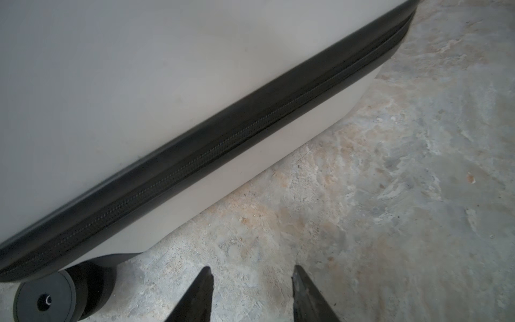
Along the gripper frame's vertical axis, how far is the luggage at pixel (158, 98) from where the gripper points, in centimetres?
8.0 cm up.
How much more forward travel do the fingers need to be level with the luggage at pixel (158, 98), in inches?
0.5 in.
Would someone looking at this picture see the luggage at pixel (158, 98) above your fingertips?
Yes.
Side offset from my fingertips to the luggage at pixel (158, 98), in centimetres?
3.4 cm left.
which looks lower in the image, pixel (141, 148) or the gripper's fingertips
The gripper's fingertips.
